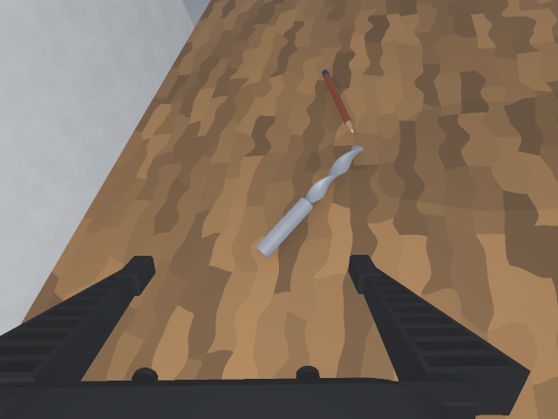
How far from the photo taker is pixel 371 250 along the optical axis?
19.7 cm

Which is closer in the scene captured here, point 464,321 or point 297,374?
point 297,374

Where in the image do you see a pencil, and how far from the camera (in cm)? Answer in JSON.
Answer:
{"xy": [337, 99], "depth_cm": 26.8}

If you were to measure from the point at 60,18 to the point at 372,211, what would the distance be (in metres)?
0.648

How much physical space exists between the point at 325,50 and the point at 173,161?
22.0 centimetres

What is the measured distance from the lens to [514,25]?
0.277m

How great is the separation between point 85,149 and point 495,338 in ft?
2.258

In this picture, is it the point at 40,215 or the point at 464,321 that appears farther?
the point at 40,215

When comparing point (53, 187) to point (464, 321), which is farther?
point (53, 187)

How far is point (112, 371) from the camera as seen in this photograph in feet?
0.635

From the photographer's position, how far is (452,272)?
7.06 inches

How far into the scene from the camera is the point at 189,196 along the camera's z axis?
25.6cm

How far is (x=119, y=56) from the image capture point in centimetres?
61.3

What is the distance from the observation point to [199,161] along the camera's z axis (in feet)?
0.904

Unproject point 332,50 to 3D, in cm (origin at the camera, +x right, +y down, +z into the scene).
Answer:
(6.3, -18.8, 31.9)

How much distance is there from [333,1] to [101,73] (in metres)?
0.497

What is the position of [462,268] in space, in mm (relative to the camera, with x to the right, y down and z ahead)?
(122, 39, 179)

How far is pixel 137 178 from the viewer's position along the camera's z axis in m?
0.282
